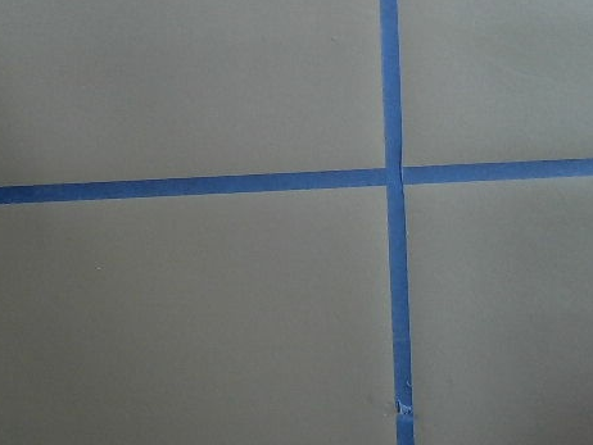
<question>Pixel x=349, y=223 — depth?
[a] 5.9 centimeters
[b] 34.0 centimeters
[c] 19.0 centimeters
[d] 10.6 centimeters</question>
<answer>b</answer>
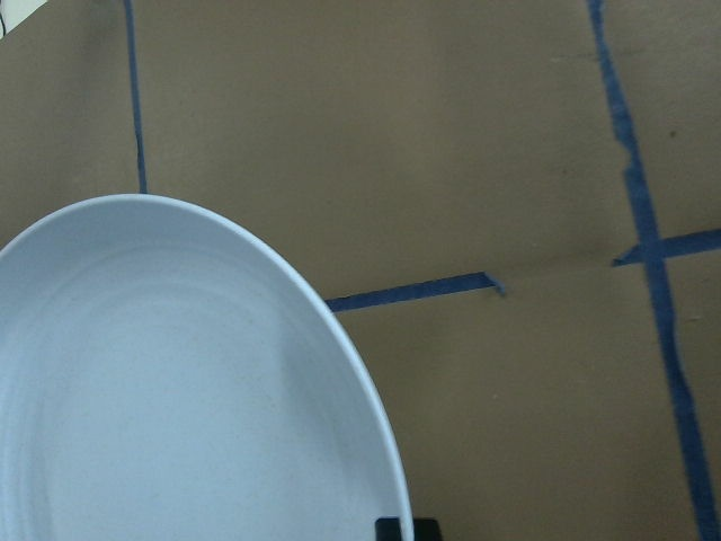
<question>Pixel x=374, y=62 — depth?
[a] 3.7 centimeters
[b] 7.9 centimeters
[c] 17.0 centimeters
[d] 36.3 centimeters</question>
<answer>d</answer>
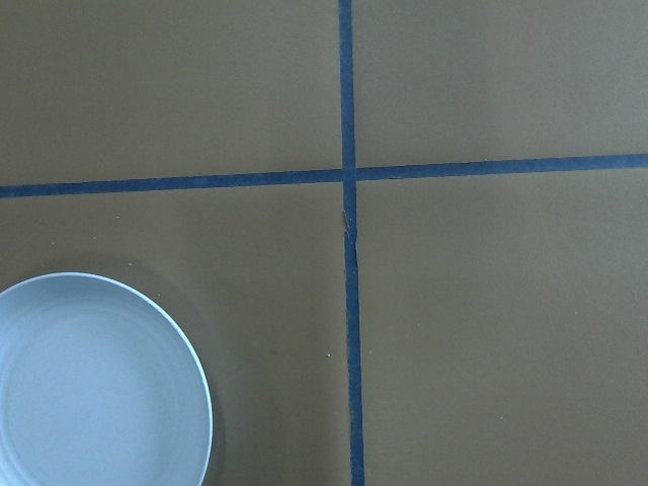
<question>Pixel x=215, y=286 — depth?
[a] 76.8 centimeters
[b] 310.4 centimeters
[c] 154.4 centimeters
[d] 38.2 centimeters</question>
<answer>d</answer>
